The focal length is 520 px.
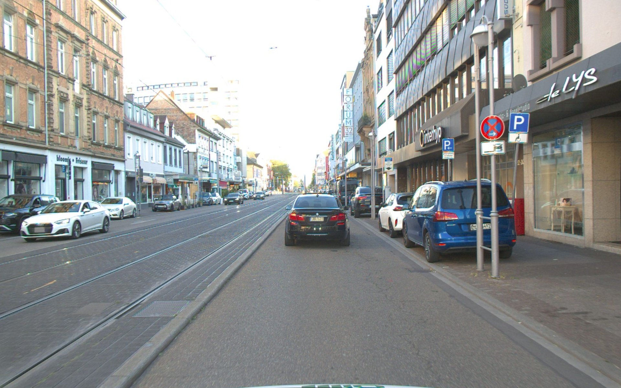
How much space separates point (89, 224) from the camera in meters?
20.3

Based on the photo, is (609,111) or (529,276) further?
(609,111)

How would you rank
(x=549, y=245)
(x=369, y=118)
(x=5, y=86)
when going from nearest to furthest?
(x=549, y=245)
(x=5, y=86)
(x=369, y=118)

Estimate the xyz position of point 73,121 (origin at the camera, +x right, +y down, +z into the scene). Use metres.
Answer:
(-16.58, -4.51, 35.80)

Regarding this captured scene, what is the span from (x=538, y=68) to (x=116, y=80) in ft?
125

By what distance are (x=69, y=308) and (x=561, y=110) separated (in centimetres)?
1107

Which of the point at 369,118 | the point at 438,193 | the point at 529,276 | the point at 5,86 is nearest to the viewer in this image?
the point at 529,276

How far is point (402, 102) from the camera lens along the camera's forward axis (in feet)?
121

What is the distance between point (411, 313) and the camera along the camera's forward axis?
6.81 meters

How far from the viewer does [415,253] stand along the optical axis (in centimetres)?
1317

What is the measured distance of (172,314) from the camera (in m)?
6.43

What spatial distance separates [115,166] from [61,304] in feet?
129

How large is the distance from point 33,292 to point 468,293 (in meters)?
6.72

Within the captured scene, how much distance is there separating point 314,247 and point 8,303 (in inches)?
331

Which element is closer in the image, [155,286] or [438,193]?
[155,286]

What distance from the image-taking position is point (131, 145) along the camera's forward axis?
48346mm

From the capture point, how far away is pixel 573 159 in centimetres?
1446

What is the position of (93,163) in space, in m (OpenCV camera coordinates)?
(-16.60, -1.99, 39.07)

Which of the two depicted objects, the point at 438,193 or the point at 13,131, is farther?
the point at 13,131

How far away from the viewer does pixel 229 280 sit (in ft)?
29.7

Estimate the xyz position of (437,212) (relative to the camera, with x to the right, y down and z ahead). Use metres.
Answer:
(2.63, 0.44, 11.22)

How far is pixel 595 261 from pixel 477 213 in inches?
94.1

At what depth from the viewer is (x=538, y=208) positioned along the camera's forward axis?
15733 millimetres
